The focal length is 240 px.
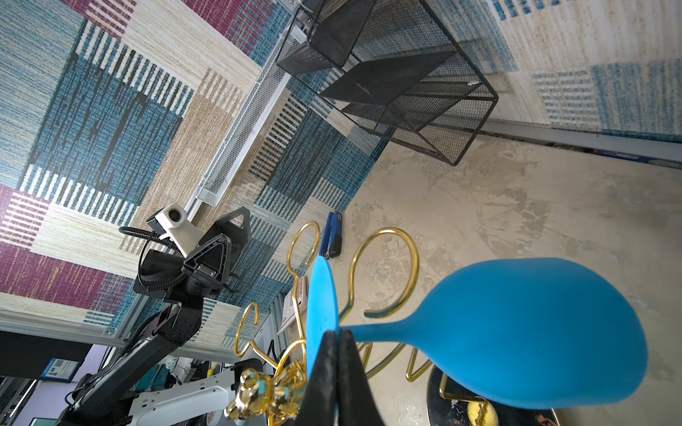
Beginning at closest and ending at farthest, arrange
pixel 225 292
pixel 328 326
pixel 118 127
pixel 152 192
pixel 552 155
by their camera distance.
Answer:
pixel 328 326, pixel 552 155, pixel 118 127, pixel 152 192, pixel 225 292

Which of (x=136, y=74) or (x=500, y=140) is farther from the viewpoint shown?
(x=136, y=74)

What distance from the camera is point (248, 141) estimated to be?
63.1 cm

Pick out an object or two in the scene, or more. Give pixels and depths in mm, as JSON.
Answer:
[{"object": "bowl", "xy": [455, 408], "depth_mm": 323}]

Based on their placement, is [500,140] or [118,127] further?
[118,127]

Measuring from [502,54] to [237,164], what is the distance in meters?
0.59

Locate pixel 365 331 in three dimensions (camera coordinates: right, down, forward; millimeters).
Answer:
(13, 51, 108)

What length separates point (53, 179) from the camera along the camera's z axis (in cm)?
56.4

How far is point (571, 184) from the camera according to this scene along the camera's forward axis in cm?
33.9

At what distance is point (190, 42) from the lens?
0.56 metres

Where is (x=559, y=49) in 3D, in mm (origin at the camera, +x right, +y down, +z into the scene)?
(273, -184, 294)

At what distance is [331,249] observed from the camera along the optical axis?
0.70 metres

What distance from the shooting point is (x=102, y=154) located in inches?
22.82

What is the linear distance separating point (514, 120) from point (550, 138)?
0.08 metres

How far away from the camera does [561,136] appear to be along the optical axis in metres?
0.39

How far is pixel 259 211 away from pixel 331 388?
0.75 meters

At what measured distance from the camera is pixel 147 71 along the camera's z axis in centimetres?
55.3

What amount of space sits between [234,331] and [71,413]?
503 millimetres
